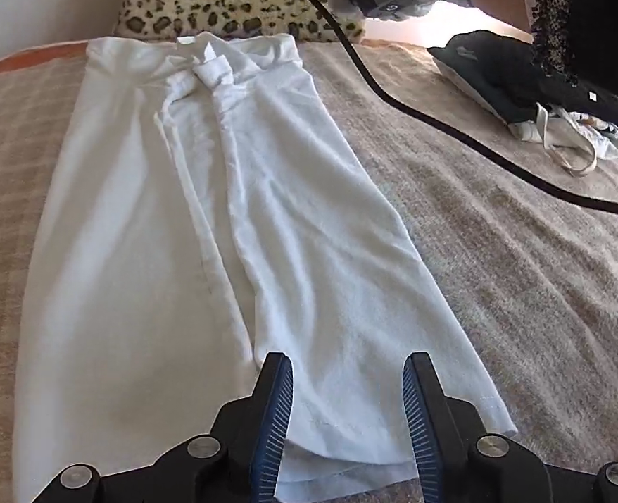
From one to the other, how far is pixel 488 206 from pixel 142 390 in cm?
26.1

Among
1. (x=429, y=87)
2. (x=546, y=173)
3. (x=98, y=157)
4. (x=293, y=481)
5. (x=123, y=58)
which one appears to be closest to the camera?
(x=293, y=481)

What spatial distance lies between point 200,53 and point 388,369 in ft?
1.187

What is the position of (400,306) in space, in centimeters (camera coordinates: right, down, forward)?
(4.6, 2.8, 21.2)

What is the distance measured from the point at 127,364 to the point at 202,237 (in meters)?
0.085

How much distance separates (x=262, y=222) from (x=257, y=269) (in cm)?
3.8

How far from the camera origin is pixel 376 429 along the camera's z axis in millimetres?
163

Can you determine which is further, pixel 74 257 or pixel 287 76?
pixel 287 76

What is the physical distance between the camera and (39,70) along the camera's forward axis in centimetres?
41.2

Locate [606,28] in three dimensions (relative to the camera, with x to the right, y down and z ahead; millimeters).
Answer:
(142, -110, 153)

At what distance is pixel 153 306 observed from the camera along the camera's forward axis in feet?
0.636

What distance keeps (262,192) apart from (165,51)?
286mm

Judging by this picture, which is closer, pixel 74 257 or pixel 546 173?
pixel 74 257

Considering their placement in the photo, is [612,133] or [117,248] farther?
[612,133]

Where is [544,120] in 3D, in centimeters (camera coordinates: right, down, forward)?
(23.3, -13.2, 37.4)

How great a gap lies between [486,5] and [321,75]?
0.810 ft

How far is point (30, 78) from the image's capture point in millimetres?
392

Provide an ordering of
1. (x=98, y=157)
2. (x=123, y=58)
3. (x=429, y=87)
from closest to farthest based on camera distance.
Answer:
(x=98, y=157), (x=123, y=58), (x=429, y=87)

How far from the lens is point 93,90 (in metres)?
0.347

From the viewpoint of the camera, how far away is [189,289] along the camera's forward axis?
0.669 ft

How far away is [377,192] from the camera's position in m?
0.284

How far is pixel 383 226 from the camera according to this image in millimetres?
258

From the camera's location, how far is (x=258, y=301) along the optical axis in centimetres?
20.5
